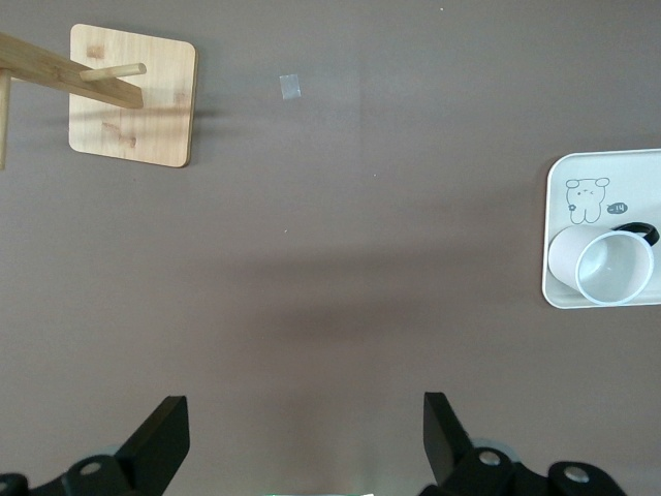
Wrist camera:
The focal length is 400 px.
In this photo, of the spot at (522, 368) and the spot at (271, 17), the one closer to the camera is the spot at (271, 17).
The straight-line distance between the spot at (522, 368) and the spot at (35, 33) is 82.2cm.
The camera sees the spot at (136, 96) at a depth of 51.2cm.
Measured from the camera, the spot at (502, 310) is 58.7cm away.
